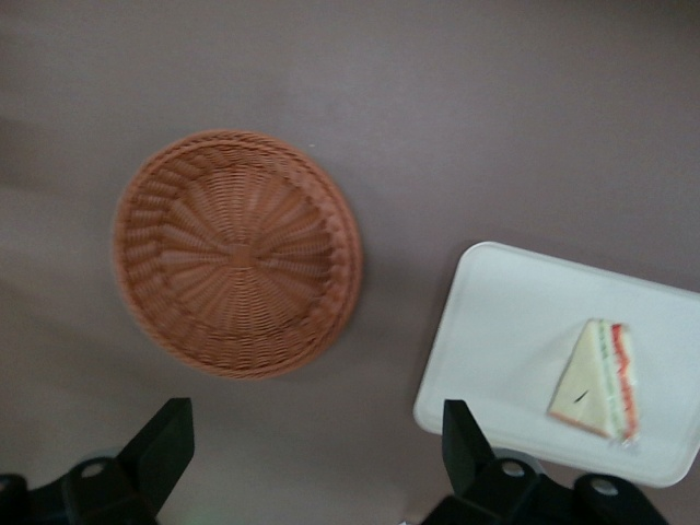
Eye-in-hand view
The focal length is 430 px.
Input: I'd like to know the distance between the tray located at 492,329 and the surface at 132,58. (in mm)
Output: roughly 553 millimetres
Input: Could you estimate how far the surface at 422,300 is from the camera in mm?
Output: roughly 545 millimetres
Input: How far into the scene is the sandwich located at 601,378, counting from the camera in mm?
Output: roughly 491 millimetres
Input: Measure the straight-line distance from the sandwich located at 601,378 to the surface at 541,33. (in mm)
Output: roughly 401 millimetres
Input: Distance of the bare basket located at 235,252 relative to the surface at 575,171 in mm?
Output: roughly 425 millimetres
Input: Tell me the distance between the camera and the bare basket located at 235,252. (in mm)
Output: roughly 531 millimetres
Input: quick q: the surface at 652,165 under 1000 millimetres from the cam? Reply YES or NO.
Output: YES
Input: Estimate the distance between the camera and the tray located at 492,329. (in mm)
Output: roughly 547 millimetres
